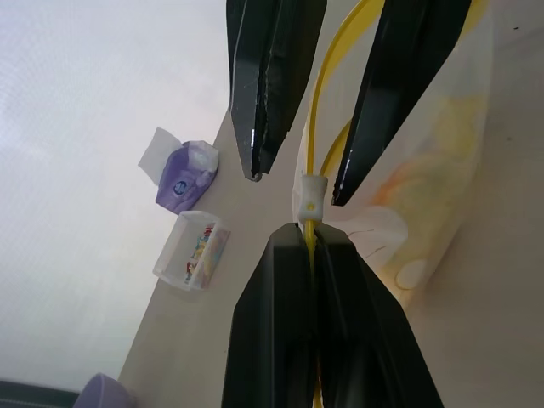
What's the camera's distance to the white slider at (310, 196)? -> 3.5 inches.
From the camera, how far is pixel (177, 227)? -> 20.1 inches.
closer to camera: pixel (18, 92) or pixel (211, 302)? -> Pixel (211, 302).
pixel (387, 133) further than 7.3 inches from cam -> Nope.
